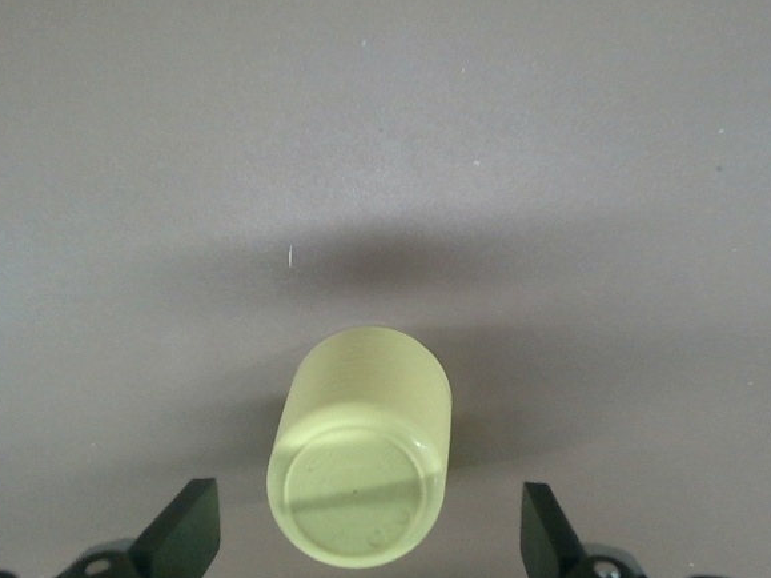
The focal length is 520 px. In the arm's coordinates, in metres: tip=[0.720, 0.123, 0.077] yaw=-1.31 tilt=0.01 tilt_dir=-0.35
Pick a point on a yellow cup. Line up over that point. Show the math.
Yellow cup: at (360, 466)
Going straight down, the gripper lands at: (375, 494)
Offset right in the image ≈ -0.004 m
Offset up in the image ≈ 0.013 m
Image right, in the arm's axes = (cos(yaw), sin(yaw)) = (cos(-1.31), sin(-1.31)) = (0.258, -0.966)
Image up, in the arm's axes = (-sin(yaw), cos(yaw)) = (0.966, 0.258)
Move = offset right × image right + offset up × image up = -0.004 × (0.258, -0.966) + 0.013 × (0.966, 0.258) = (0.012, 0.007) m
Target = tip + move = (0.720, 0.123) + (0.012, 0.007) = (0.732, 0.130) m
Length of the move = √(0.012² + 0.007²) = 0.014 m
Lined up already (within 0.02 m)? 0.014 < 0.02, so yes
